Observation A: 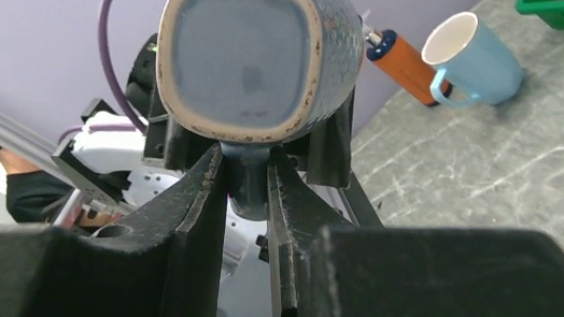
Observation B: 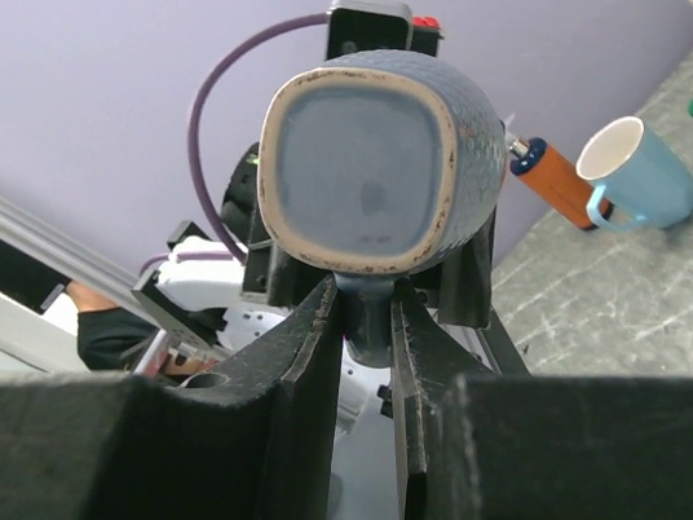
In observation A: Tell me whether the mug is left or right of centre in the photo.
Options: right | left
right
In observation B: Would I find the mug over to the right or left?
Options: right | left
right
